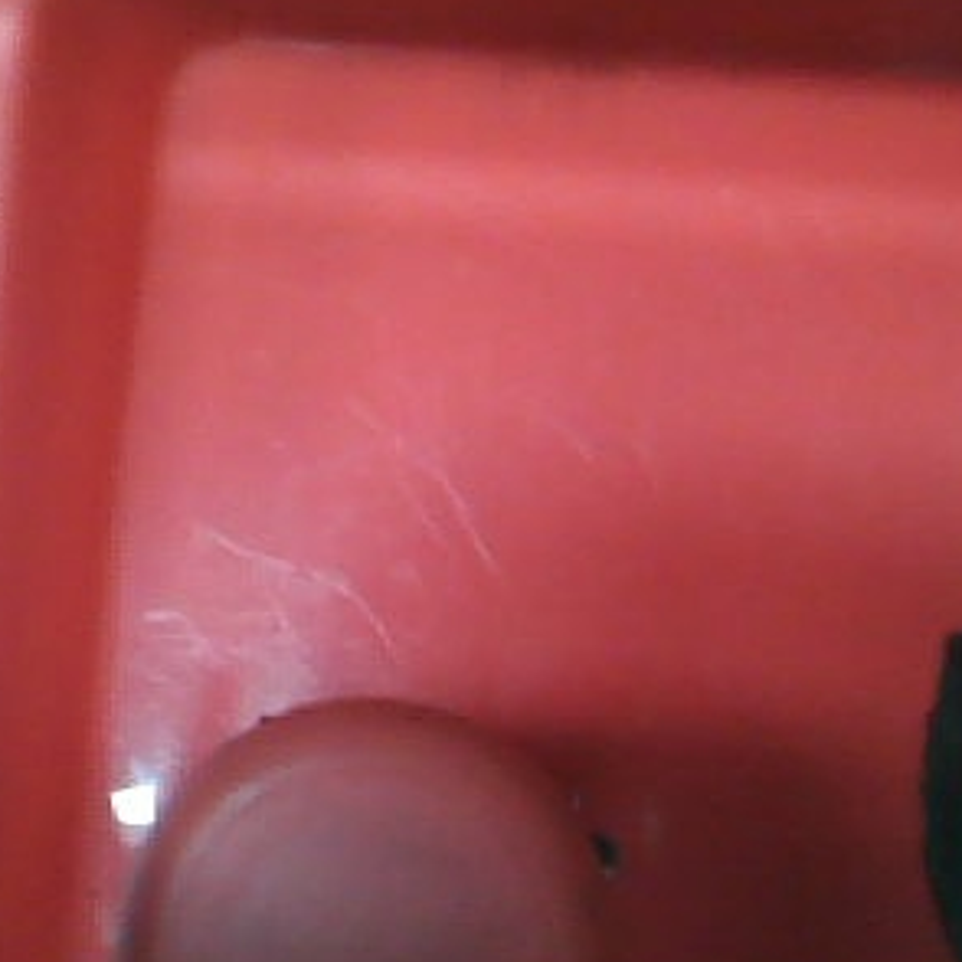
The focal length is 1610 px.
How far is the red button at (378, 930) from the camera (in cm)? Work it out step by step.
Real size ≈ 3.6 cm
Opposite edges: (122, 930), (600, 930)
Size in pixels = 600 − 122 = 478 px
Distance from the camera = focal length × real size ÷ size in pixels = 1610 × 3.6 ÷ 478 = 12.1 cm
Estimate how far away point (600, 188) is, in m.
0.213
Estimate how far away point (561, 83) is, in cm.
21.5
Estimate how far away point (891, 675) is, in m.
0.199
